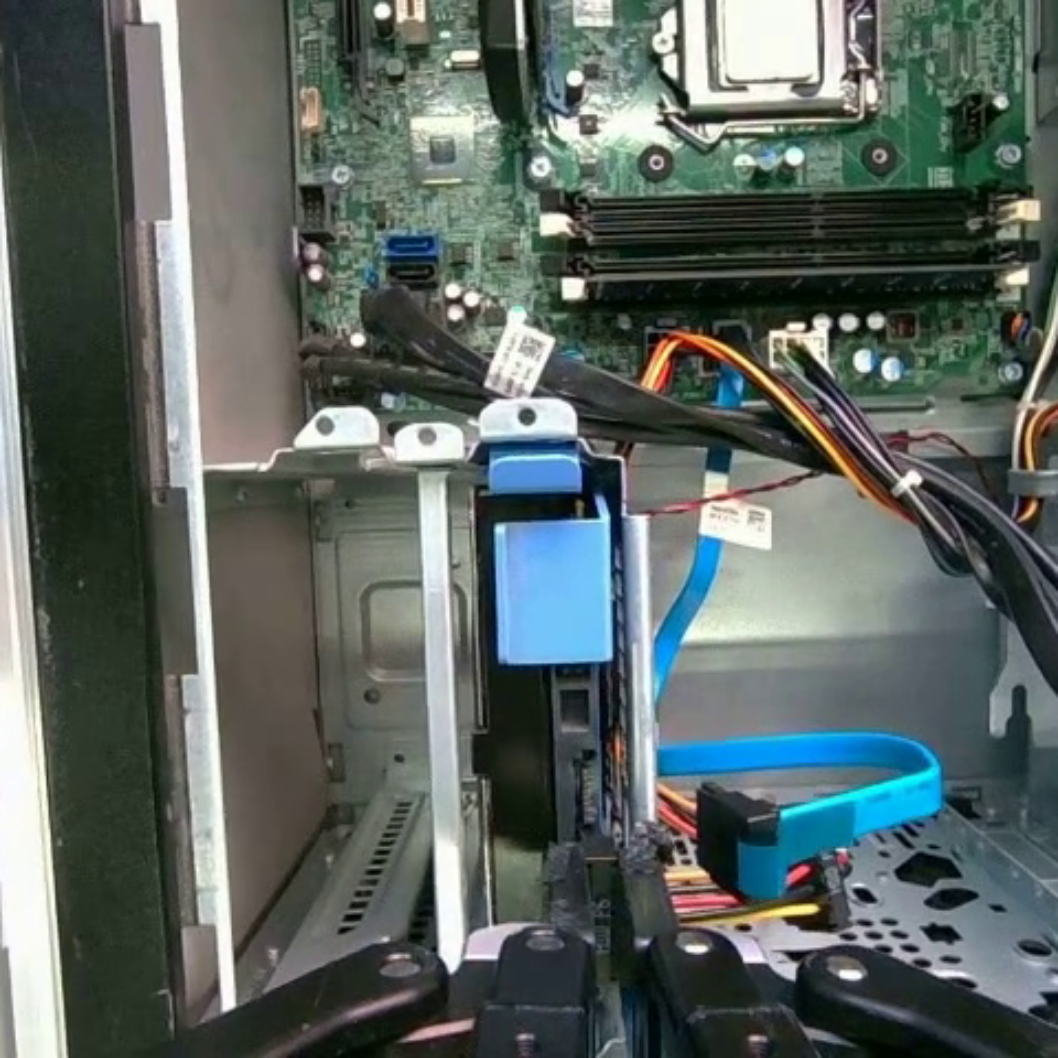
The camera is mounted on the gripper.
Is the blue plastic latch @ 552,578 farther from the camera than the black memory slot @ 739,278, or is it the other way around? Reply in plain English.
The black memory slot is further.

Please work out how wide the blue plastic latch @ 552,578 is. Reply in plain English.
0.8 inches

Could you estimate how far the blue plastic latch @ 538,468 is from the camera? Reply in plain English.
About 6.0 inches.

